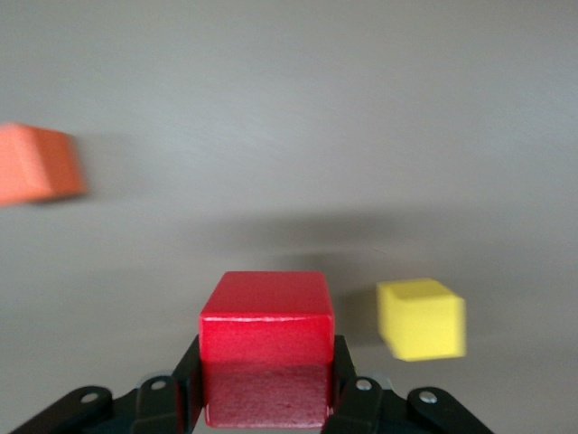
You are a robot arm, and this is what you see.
Query: is the spot at pixel 478,332 nearer to camera compared to the spot at pixel 207,23
Result: No.
Query: Compared with the spot at pixel 181,365, is the spot at pixel 372,221 farther from the camera?
Result: Yes.
Query: Depth of the spot at pixel 172,180 from the viewer? (Unit: centimetres)
Result: The spot at pixel 172,180 sits about 29.3 centimetres away.
Query: I want to know how far the spot at pixel 483,59 is from the camera. (Unit: centimetres)
Result: Approximately 28.5 centimetres.
Query: In this picture, how far from the camera is the spot at pixel 437,250? (Unit: centimetres)
Result: Close to 30.9 centimetres.
Query: Work out how far the spot at pixel 181,365 is from the spot at pixel 172,180. (Unit: centimetres)
Result: About 19.5 centimetres.
Query: Between the spot at pixel 372,221 and the spot at pixel 437,250, how far is it? (Unit: centimetres)
Result: It comes to 6.4 centimetres.
